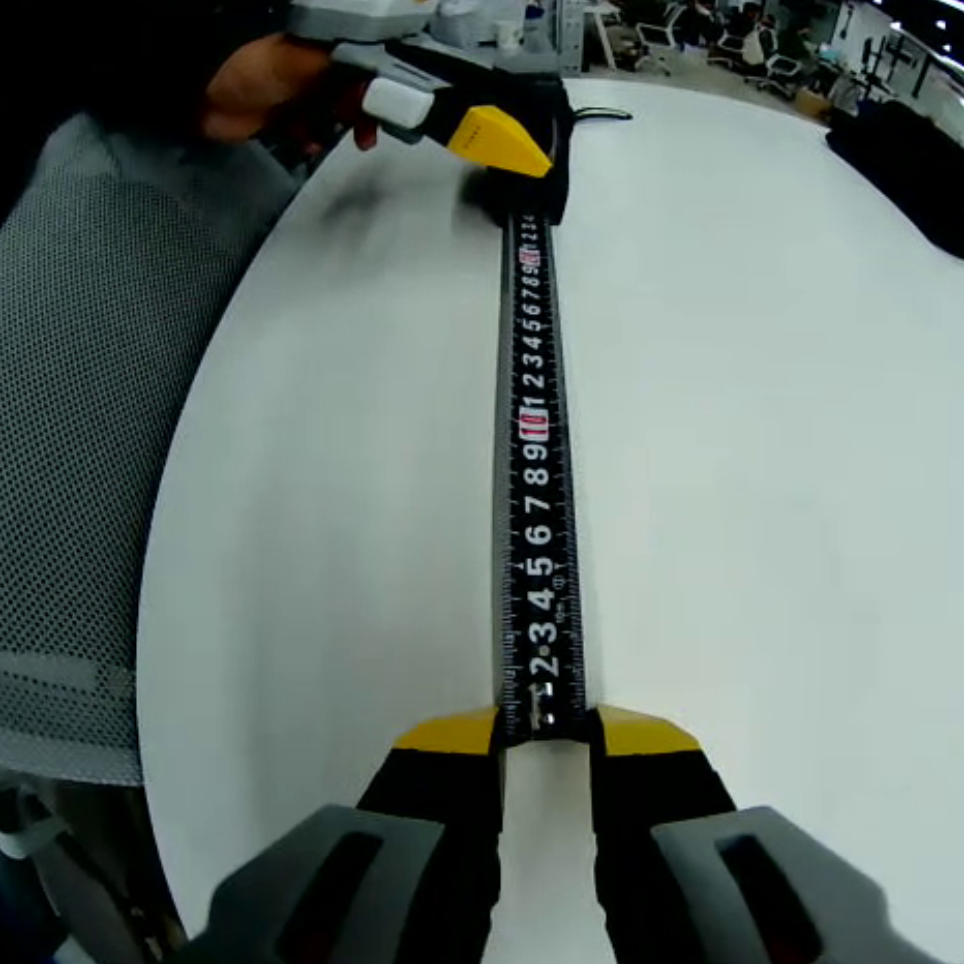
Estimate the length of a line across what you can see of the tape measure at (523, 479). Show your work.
True size ≈ 2.4 cm
Edge pixels: (497, 480), (572, 478)
Size in pixels = sqrt((572 - 497)^2 + (480 - 478)^2) = 75 px
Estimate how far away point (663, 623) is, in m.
0.14
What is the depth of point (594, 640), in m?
0.14
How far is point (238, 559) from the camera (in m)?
0.15
